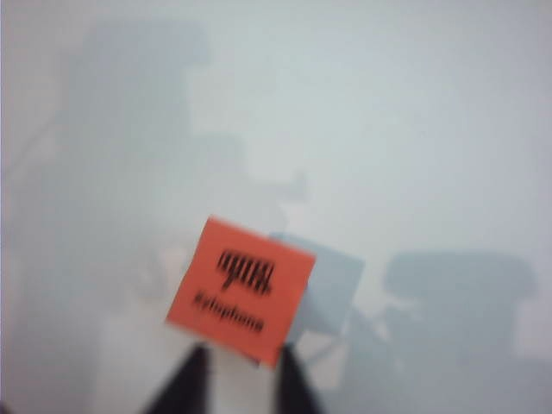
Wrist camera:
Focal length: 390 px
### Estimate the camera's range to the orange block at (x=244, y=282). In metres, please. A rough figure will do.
0.16

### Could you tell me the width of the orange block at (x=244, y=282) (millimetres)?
49

